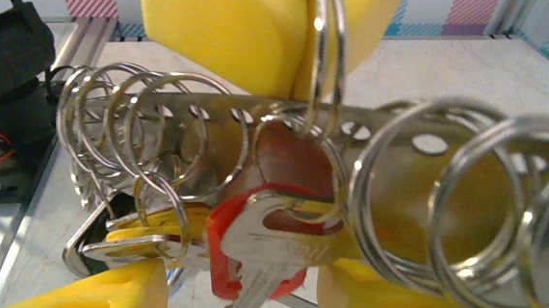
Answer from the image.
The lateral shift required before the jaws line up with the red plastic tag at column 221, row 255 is 0.005 m left.
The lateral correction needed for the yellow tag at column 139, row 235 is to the left.
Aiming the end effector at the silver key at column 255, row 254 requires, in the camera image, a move up.
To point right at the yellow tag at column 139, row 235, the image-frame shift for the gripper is up.
